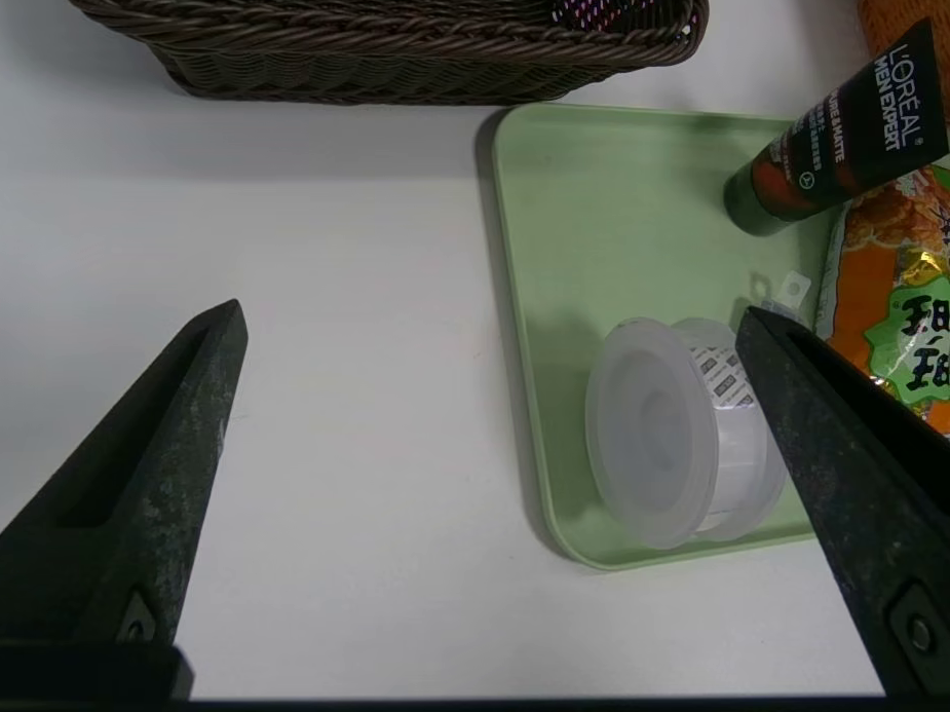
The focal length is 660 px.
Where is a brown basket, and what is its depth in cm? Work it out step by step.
Pixel: (342, 37)
Edge pixels: (134, 38), (700, 38)
Size in the image = 700 - 134 = 566 px
True size ~ 26.0 cm
Depth = focal length * true size / size in the image = 660 * 26.0 / 566 = 30.3 cm
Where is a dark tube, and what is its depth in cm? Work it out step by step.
Pixel: (867, 138)
Edge pixels: (751, 234), (939, 82)
Size in the image = sqrt((939 - 751)**2 + (234 - 82)**2) = 242 px
True size ~ 12.7 cm
Depth = focal length * true size / size in the image = 660 * 12.7 / 242 = 34.6 cm
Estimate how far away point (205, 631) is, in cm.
29.2
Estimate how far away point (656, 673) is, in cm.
33.6
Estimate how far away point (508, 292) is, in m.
0.375
